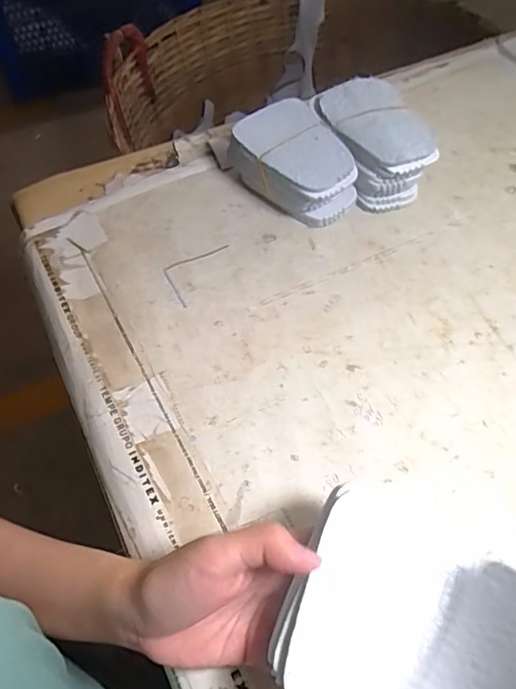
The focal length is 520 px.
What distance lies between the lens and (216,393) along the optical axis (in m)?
0.365

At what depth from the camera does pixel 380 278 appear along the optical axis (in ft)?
1.382

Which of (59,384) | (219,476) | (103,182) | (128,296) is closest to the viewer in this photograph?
(219,476)

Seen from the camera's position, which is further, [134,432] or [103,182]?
[103,182]

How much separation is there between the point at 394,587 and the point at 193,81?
50.69 inches

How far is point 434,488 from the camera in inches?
12.90

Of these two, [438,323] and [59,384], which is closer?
[438,323]

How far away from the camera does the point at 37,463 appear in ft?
4.208

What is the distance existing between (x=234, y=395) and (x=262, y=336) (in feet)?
0.174

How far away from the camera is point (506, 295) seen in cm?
41.1

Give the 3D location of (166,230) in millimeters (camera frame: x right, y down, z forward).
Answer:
(-79, -98, 448)

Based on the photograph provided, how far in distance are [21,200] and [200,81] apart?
0.956 meters

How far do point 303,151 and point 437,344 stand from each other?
0.606 feet

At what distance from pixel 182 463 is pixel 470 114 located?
0.445 meters

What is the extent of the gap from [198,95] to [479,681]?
1.345m

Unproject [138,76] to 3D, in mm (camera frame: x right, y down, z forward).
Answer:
(-257, -576, 1132)

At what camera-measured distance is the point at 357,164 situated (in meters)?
0.424

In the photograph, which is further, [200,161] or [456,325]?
[200,161]

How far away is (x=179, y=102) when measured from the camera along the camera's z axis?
128.0 cm

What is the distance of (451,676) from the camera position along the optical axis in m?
0.213

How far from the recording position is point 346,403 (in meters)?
0.361

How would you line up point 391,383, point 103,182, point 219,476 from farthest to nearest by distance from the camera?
1. point 103,182
2. point 391,383
3. point 219,476

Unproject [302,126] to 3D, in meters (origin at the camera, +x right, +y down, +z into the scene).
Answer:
(0.037, -0.180, 0.439)
